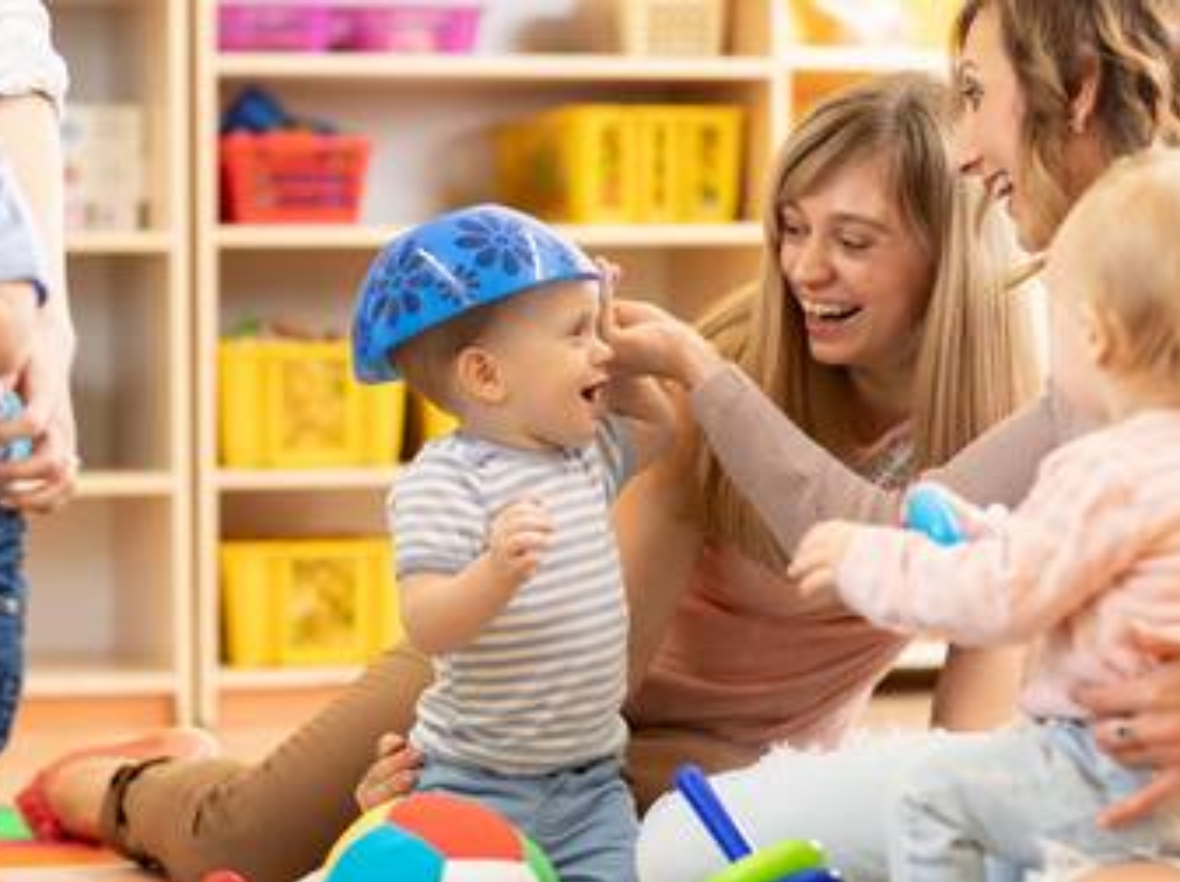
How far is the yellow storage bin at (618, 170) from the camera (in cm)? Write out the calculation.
Opposite edges: (491, 163), (743, 163)
Real span: about 32.1 cm
Apparent span = 743 - 491 = 252 px
Focal length: about 2990 px
Distance = focal length * real span / apparent span = 2990 * 32.1 / 252 = 380.9 cm
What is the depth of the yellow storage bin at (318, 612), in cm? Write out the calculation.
Opposite edges: (220, 603), (395, 603)
Real span: about 21.9 cm
Apparent span = 395 - 220 = 175 px
Distance = focal length * real span / apparent span = 2990 * 21.9 / 175 = 374.2 cm
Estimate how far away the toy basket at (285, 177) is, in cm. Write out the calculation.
Opposite edges: (220, 175), (367, 175)
Real span: about 18.3 cm
Apparent span = 367 - 220 = 147 px
Distance = focal length * real span / apparent span = 2990 * 18.3 / 147 = 372.2 cm
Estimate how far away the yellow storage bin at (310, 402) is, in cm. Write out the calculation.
Opposite edges: (218, 402), (404, 402)
Real span: about 23.3 cm
Apparent span = 404 - 218 = 186 px
Distance = focal length * real span / apparent span = 2990 * 23.3 / 186 = 374.6 cm
